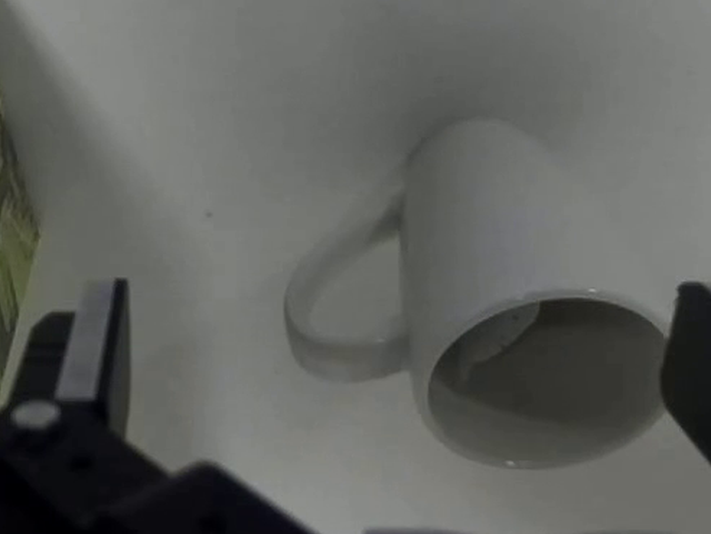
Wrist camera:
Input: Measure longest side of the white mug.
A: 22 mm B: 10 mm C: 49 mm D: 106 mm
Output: D
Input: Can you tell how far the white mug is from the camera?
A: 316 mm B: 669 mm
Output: A
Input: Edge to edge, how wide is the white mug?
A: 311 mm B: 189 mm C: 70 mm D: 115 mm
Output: C
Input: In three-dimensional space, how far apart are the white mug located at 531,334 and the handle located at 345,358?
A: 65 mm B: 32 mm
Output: A
